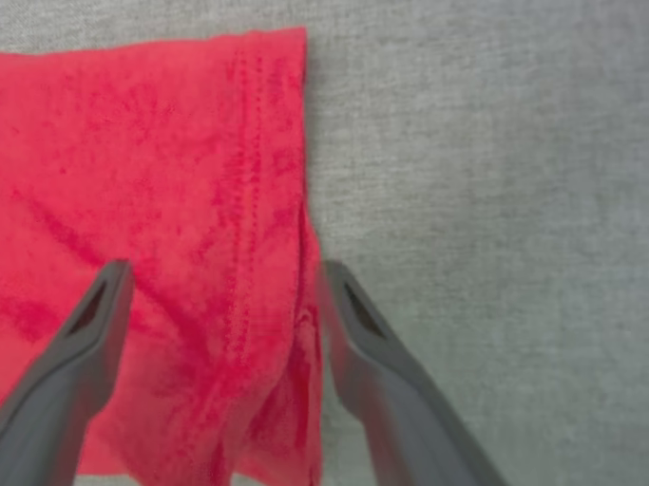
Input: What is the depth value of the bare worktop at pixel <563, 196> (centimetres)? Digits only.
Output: 13.7
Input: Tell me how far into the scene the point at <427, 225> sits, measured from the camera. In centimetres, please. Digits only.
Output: 13.7
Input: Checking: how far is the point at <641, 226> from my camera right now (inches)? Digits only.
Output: 5.4
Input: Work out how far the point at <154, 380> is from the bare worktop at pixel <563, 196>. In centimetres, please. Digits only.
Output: 12.5
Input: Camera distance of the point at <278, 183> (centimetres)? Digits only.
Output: 13.1
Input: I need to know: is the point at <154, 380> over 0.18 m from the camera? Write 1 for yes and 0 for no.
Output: 0
